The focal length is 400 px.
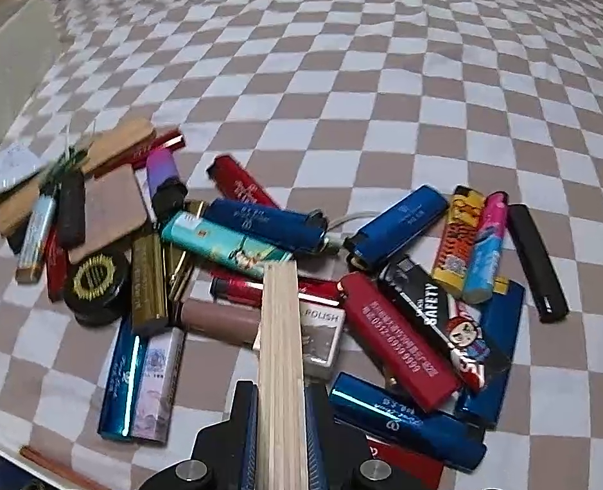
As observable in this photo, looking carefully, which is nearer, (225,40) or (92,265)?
(92,265)

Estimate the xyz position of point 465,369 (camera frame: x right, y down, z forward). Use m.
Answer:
(0.076, 0.055, 0.165)

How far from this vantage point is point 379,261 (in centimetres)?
21.3

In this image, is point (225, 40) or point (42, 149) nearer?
point (42, 149)

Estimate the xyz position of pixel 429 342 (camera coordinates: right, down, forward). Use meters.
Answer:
(0.062, 0.045, 0.179)

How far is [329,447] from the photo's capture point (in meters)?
0.09

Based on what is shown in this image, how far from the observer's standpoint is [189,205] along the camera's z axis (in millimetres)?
252

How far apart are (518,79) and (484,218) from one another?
0.21 metres

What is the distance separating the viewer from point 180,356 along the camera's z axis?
201 millimetres

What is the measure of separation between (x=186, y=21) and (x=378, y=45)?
0.27 meters

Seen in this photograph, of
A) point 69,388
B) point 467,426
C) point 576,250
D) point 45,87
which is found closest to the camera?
point 467,426

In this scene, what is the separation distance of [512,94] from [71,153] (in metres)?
0.41

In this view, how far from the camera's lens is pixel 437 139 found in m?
0.28

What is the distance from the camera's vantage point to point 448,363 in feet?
0.56

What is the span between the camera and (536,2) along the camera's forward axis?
468 mm

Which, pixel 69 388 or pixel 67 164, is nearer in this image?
pixel 69 388

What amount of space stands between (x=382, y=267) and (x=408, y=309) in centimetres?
3.6

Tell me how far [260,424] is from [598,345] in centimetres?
20.2

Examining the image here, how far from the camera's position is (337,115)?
12.12 inches

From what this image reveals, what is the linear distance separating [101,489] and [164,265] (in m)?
0.13

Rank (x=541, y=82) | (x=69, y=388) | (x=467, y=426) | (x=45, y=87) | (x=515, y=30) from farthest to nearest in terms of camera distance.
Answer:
1. (x=45, y=87)
2. (x=515, y=30)
3. (x=541, y=82)
4. (x=69, y=388)
5. (x=467, y=426)

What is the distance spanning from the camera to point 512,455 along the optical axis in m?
0.15

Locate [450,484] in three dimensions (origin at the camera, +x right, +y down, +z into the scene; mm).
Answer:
(71, 108, 150)
